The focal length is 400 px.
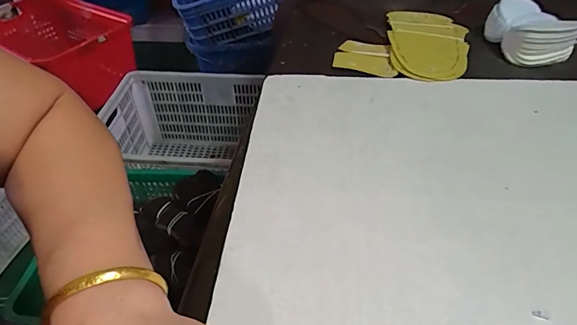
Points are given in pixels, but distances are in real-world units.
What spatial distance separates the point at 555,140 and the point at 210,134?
49.59 inches

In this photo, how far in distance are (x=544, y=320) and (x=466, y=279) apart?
2.05 inches

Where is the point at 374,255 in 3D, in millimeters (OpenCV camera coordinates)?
(65, 71, 309)

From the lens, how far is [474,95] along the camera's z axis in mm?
464

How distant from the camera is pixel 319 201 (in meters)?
0.350

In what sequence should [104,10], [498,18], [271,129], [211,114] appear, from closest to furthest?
[271,129]
[498,18]
[211,114]
[104,10]

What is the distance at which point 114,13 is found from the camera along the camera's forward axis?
173.7cm

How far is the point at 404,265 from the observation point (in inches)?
11.94

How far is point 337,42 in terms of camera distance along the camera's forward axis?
22.37 inches

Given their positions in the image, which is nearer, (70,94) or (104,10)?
(70,94)

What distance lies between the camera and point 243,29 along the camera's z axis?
59.77 inches

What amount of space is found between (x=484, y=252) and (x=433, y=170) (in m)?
0.089

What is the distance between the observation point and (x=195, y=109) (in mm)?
1465

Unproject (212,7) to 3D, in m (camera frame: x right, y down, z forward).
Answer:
(-0.277, -0.565, 1.466)

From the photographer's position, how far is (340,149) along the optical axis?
39.4 centimetres

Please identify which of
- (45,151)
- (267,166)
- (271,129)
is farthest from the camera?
(271,129)

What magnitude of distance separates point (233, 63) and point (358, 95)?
1.210 m

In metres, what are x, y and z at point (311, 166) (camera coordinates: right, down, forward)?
(0.021, 0.004, 0.382)

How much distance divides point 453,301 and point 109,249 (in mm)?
230

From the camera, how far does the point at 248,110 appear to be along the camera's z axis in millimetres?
1429

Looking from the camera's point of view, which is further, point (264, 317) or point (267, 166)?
point (267, 166)

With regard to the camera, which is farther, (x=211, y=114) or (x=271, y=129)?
(x=211, y=114)

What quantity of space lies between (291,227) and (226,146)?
1.263 m
